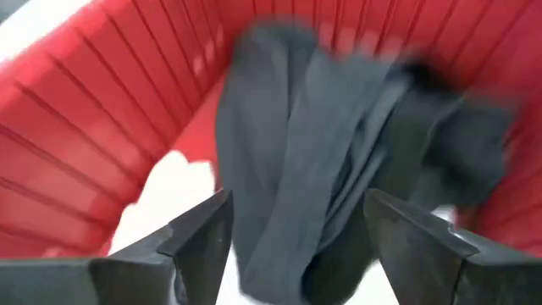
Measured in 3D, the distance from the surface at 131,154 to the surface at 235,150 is 12.4 cm.
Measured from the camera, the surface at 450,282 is 6.2 cm away.
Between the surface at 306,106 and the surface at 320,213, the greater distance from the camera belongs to the surface at 306,106.
